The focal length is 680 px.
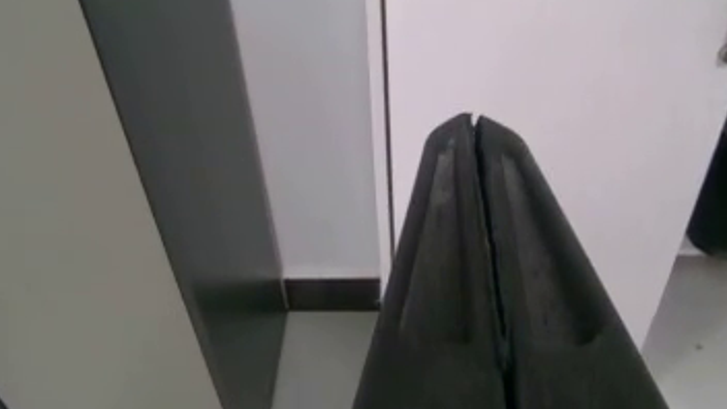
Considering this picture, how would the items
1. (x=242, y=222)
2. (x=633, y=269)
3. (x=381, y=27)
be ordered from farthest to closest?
(x=242, y=222), (x=633, y=269), (x=381, y=27)

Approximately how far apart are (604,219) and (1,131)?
0.461 meters

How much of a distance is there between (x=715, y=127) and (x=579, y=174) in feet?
0.336

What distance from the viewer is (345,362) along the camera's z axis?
102.6 cm

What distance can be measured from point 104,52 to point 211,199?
25.3 cm

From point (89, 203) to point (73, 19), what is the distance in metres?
0.167

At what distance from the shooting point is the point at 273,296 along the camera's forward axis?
0.972 metres

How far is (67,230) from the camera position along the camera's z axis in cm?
58.2

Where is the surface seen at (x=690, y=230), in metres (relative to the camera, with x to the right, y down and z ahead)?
(0.335, 0.027, 0.680)

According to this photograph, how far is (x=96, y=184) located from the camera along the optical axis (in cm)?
53.9

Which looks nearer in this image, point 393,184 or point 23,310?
point 393,184

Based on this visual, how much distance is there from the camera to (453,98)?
463mm

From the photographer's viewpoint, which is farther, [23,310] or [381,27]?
[23,310]

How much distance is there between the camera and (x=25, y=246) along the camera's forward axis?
23.77 inches

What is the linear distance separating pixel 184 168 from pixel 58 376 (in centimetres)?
29.5

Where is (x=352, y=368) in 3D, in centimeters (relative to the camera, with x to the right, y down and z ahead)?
(-1.5, 23.8, 101.8)

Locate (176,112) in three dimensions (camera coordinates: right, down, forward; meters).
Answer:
(-0.156, -0.078, 0.588)

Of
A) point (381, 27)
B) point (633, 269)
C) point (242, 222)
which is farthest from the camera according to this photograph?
point (242, 222)

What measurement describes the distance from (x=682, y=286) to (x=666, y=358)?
11.6 cm

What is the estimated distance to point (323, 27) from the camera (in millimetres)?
756

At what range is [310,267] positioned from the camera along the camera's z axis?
1.048 meters

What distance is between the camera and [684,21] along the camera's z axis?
41.7 cm
